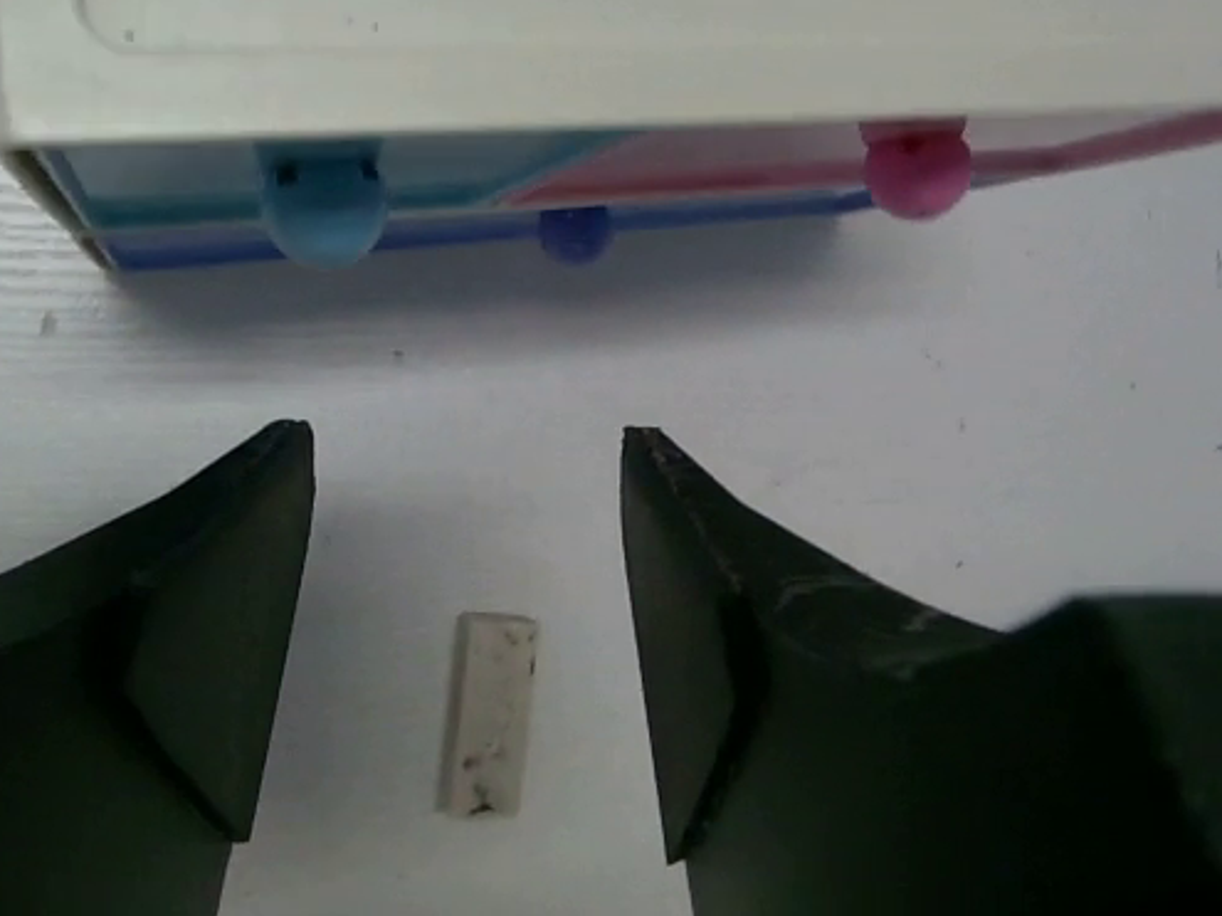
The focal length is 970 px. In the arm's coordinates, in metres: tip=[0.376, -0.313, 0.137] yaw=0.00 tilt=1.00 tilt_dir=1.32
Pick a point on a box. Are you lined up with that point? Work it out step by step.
Box: pixel (327, 1)
Spot straight below the gripper: (316, 428)
Offset right in the picture ≈ -0.029 m
Offset up in the picture ≈ 0.051 m
Picture right, in the arm's axes = (cos(yaw), sin(yaw)) = (cos(0.00), sin(0.00)) = (1.000, 0.000)
Picture up, in the arm's axes = (-sin(yaw), cos(yaw)) = (0.000, 1.000)
Move = offset right × picture right + offset up × picture up = -0.029 × (1.000, 0.000) + 0.051 × (0.000, 1.000) = (-0.029, 0.051) m
Goal = tip + move = (0.376, -0.313) + (-0.029, 0.051) = (0.347, -0.262) m
Distance to move = √((-0.029)² + 0.051²) = 0.059 m
Lined up (within 0.02 m)? 0.059 ≥ 0.02, so no
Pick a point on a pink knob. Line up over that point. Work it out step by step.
Pink knob: pixel (919, 156)
Spot straight below the gripper: (316, 428)
Offset right in the picture ≈ 0.085 m
Offset up in the picture ≈ 0.052 m
Picture right, in the arm's axes = (cos(yaw), sin(yaw)) = (cos(0.00), sin(0.00)) = (1.000, 0.000)
Picture up, in the arm's axes = (-sin(yaw), cos(yaw)) = (0.000, 1.000)
Move = offset right × picture right + offset up × picture up = 0.085 × (1.000, 0.000) + 0.052 × (0.000, 1.000) = (0.085, 0.052) m
Goal = tip + move = (0.376, -0.313) + (0.085, 0.052) = (0.461, -0.261) m
Distance to move = √(0.085² + 0.052²) = 0.100 m
Lined up before the move (within 0.02 m)? 0.100 ≥ 0.02, so no
